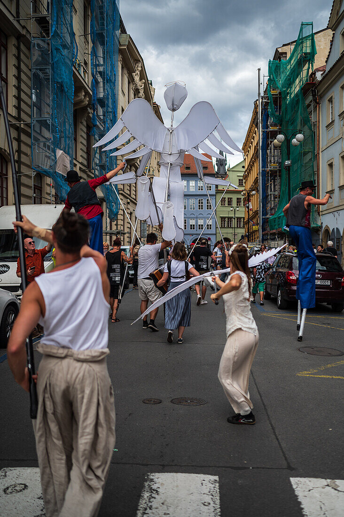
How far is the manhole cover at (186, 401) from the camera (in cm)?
537.5
